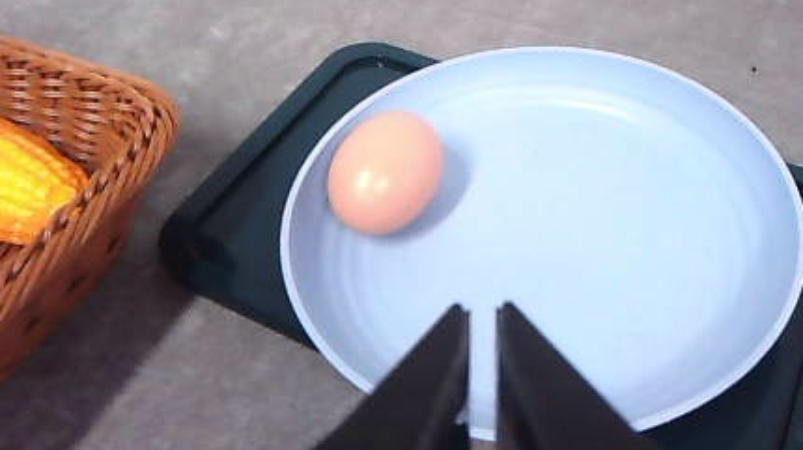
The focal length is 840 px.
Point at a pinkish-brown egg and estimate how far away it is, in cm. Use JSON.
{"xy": [385, 168], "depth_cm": 33.1}
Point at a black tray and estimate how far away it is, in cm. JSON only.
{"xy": [751, 443], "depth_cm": 28.3}
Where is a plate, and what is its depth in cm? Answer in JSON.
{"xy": [609, 200], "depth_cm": 35.8}
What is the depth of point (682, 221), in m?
0.34
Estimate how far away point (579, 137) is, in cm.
38.3
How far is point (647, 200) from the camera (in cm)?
35.5
